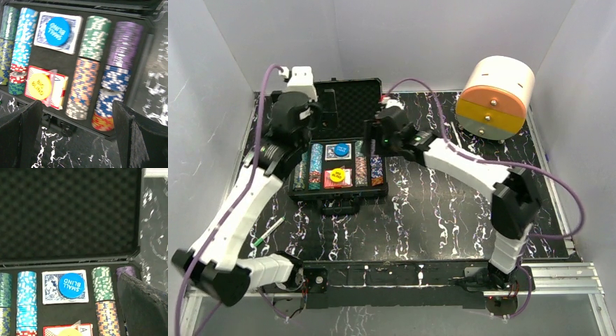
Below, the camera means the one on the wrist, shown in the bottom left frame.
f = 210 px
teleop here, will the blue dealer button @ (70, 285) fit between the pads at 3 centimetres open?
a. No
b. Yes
a
